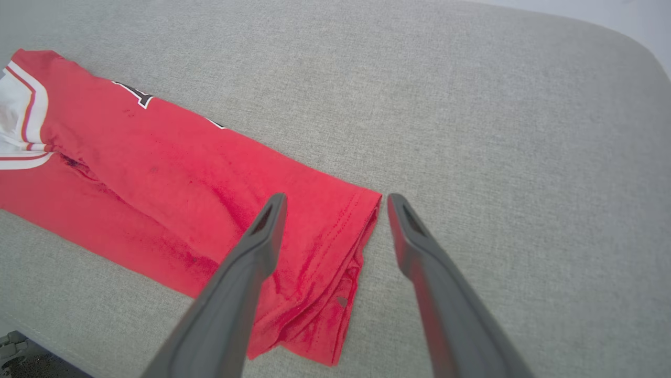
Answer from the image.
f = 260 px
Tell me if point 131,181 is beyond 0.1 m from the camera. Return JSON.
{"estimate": true}

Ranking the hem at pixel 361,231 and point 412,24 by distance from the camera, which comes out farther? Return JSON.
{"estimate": "point 412,24"}

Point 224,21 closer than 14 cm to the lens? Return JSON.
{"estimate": false}

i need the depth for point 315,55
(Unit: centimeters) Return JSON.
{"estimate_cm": 27.0}

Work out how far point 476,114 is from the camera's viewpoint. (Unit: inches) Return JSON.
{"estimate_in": 9.0}

